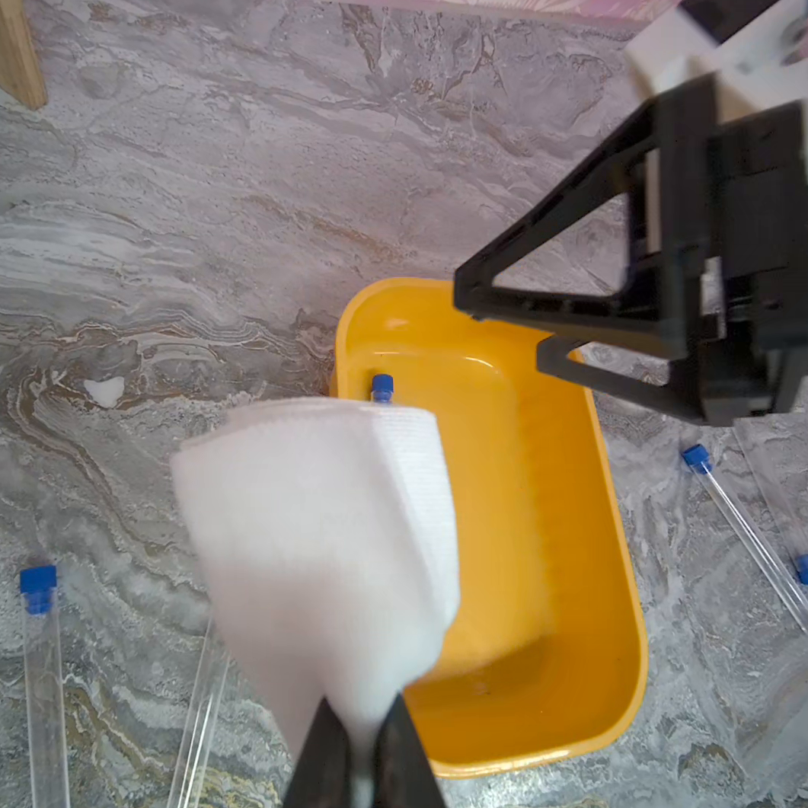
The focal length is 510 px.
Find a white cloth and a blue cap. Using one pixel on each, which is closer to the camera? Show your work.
White cloth: at (315, 504), depth ~ 8.9 cm
Blue cap: at (41, 577), depth ~ 25.2 cm
Depths: 8.9 < 25.2
Closer to the camera: white cloth
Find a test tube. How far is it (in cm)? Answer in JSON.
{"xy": [696, 454], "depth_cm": 40.5}
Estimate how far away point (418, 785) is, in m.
0.071
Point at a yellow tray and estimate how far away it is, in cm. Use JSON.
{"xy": [528, 694], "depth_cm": 30.7}
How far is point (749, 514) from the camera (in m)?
0.416
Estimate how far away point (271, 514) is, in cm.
8.9
